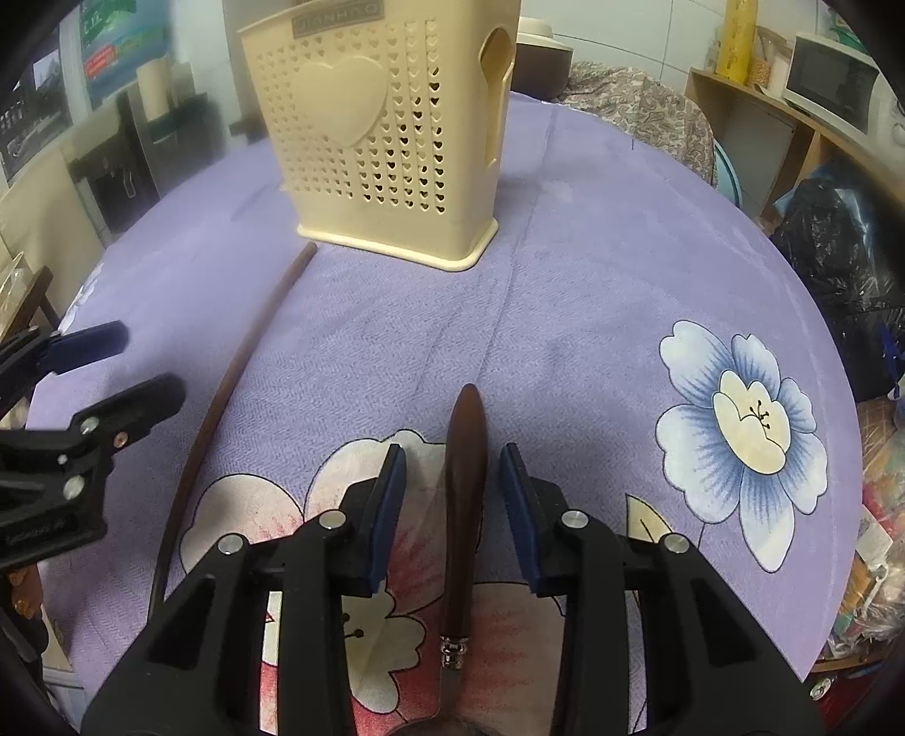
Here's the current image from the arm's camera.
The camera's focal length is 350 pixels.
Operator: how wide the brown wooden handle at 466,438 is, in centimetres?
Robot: 1.2 cm
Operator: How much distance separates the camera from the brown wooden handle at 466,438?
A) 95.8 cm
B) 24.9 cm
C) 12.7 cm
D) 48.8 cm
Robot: C)
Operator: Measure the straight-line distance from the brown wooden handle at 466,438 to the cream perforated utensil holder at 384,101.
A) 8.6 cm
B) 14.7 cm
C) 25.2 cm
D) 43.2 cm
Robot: B)
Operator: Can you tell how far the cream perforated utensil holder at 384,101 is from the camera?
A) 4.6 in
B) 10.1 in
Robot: A)
